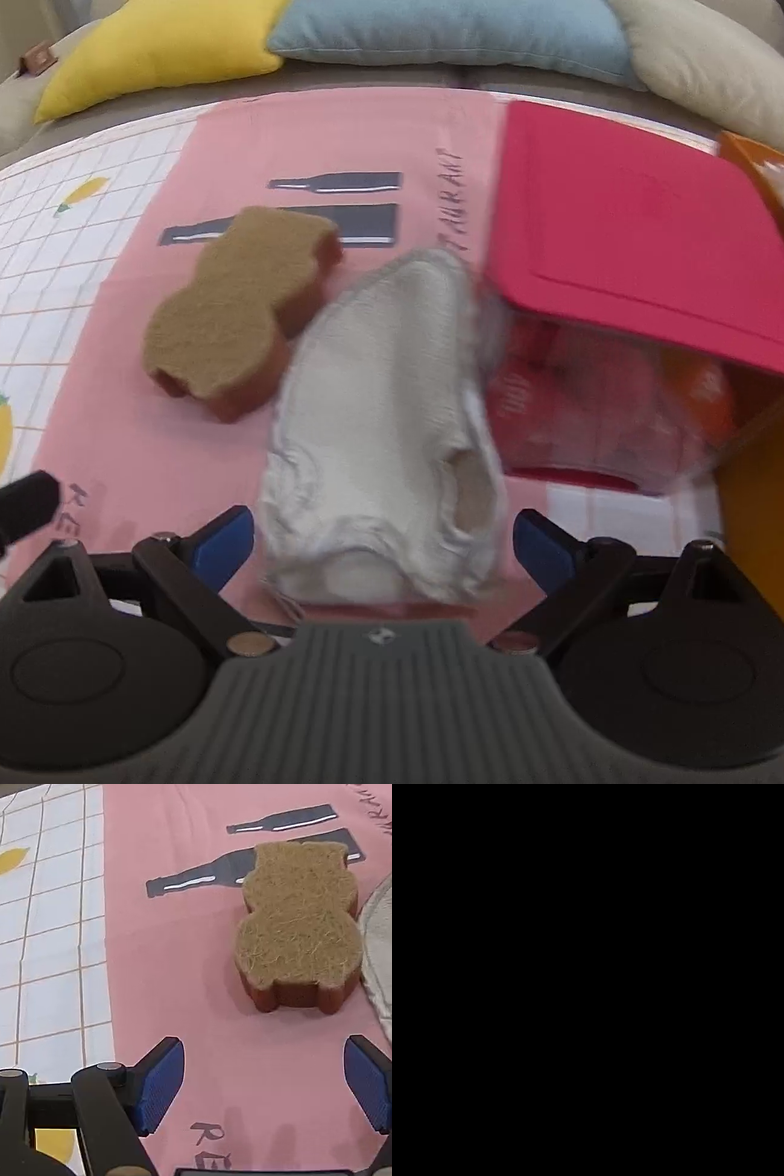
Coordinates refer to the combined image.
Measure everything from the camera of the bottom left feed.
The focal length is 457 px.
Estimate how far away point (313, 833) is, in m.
0.381
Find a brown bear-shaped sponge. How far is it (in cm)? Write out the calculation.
Pixel: (299, 927)
Opposite edges: (239, 925), (357, 927)
Span in the image = sqrt((357 - 239)**2 + (927 - 925)**2) = 118 px
Actual span ~ 7.1 cm
Distance from the camera = focal length * actual span / span in the image = 457 * 7.1 / 118 = 27.5 cm
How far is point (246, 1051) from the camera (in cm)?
25.8
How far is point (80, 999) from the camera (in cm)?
28.7
